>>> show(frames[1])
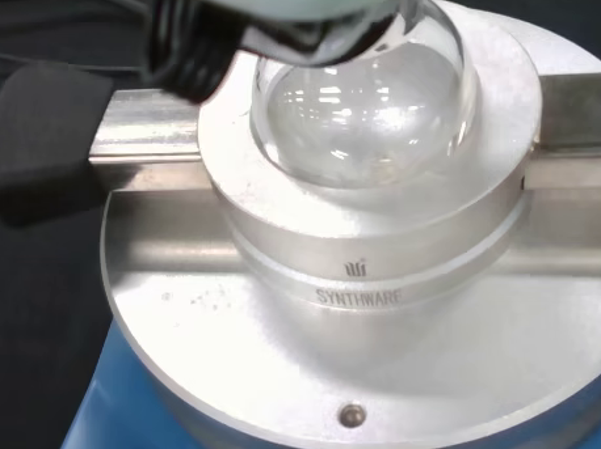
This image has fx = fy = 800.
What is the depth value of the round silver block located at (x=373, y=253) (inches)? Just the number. 7
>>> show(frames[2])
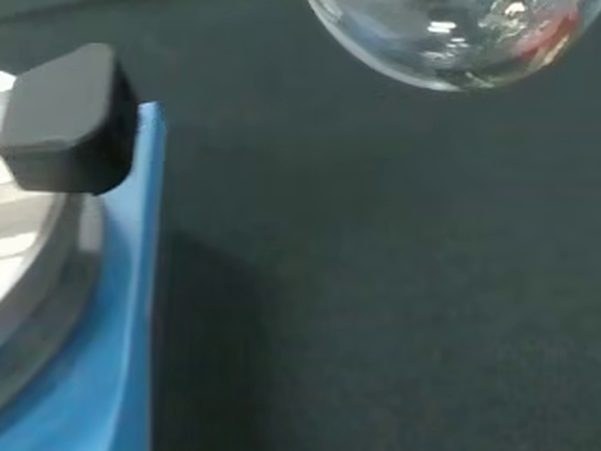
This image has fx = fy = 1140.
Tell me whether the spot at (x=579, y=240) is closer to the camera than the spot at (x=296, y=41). Yes
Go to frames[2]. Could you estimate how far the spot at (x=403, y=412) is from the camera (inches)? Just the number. 14
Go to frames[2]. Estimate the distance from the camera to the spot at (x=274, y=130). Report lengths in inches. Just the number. 18
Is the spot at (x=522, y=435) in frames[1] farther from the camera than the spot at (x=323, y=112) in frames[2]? No
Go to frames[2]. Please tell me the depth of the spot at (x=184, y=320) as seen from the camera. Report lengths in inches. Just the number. 16
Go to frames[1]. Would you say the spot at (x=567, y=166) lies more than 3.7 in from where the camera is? Yes
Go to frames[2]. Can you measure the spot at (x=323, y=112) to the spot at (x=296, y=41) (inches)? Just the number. 2
